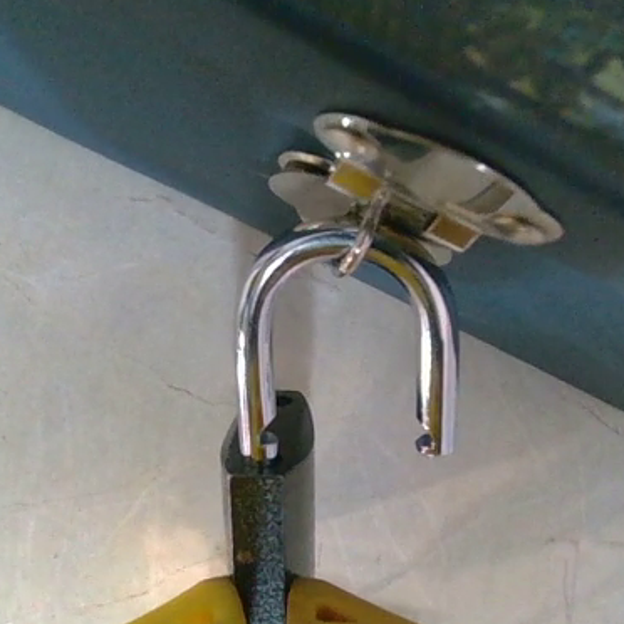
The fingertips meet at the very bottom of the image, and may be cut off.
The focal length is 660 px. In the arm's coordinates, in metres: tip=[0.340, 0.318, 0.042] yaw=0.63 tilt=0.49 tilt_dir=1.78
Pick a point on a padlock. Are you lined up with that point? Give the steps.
Padlock: at (265, 504)
Going straight down, the gripper lands at: (233, 563)
Gap right in the image ≈ -0.001 m
Gap up in the image ≈ 0.018 m
Image right, in the arm's axes = (cos(yaw), sin(yaw)) = (cos(0.63), sin(0.63)) = (0.808, 0.589)
Image up, in the arm's axes = (-sin(yaw), cos(yaw)) = (-0.589, 0.808)
Move = gap right · image right + gap up · image up = -0.001 · (0.808, 0.589) + 0.018 · (-0.589, 0.808) = (-0.011, 0.014) m
New position = tip + move = (0.340, 0.318) + (-0.011, 0.014) = (0.329, 0.332) m
Length of the move = √((-0.011)² + 0.014²) = 0.018 m
Lined up (within 0.02 m)? 0.018 < 0.02, so yes
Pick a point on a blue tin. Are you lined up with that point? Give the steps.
Blue tin: at (64, 119)
Going straight down, the gripper lands at: (233, 563)
Gap right in the image ≈ -0.028 m
Gap up in the image ≈ 0.074 m
Image right, in the arm's axes = (cos(yaw), sin(yaw)) = (cos(0.63), sin(0.63)) = (0.808, 0.589)
Image up, in the arm's axes = (-sin(yaw), cos(yaw)) = (-0.589, 0.808)
Move = gap right · image right + gap up · image up = -0.028 · (0.808, 0.589) + 0.074 · (-0.589, 0.808) = (-0.066, 0.043) m
New position = tip + move = (0.340, 0.318) + (-0.066, 0.043) = (0.274, 0.361) m
Length of the move = √((-0.066)² + 0.043²) = 0.079 m
Lined up (within 0.02 m)? 0.079 ≥ 0.02, so no
